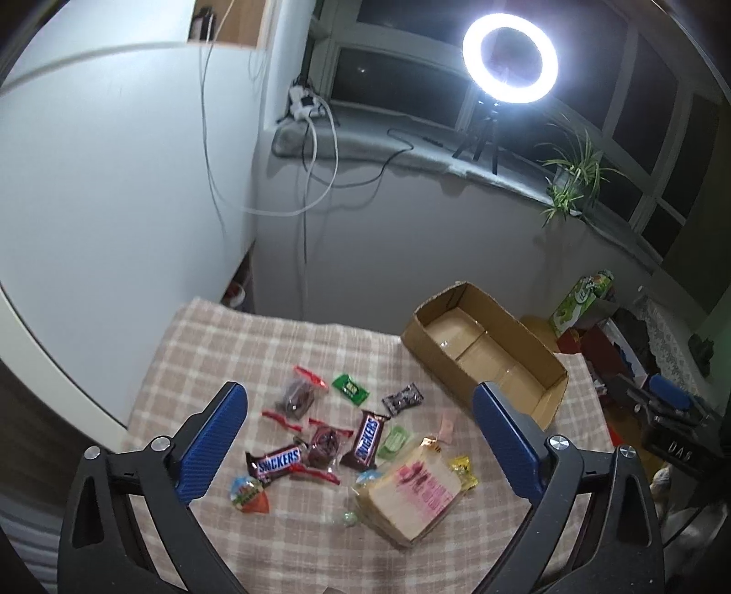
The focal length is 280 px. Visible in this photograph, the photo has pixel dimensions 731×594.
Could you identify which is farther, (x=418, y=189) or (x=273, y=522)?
(x=418, y=189)

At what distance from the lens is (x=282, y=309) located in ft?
3.141

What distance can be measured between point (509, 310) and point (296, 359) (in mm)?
834

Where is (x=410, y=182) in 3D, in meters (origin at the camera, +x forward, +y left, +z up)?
(0.631, -0.121, 0.294)

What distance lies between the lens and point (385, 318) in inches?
38.08

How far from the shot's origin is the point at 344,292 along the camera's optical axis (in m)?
0.891

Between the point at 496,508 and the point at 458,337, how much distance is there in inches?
11.05

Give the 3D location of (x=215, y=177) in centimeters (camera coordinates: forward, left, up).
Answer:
(41.4, 25.6, 22.3)

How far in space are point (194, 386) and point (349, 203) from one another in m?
0.552

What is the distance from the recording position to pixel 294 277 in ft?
2.808

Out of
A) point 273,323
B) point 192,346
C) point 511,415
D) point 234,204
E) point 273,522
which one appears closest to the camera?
point 511,415

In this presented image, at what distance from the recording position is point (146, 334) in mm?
296

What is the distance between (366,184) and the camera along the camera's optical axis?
64.3 centimetres

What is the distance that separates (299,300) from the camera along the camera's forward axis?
3.037ft

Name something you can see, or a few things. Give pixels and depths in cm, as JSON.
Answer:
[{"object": "small yellow candy", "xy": [464, 471], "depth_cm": 29.1}]

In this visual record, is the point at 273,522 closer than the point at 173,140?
Yes

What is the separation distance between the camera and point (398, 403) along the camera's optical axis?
348mm

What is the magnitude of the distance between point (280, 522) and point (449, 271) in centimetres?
76.3
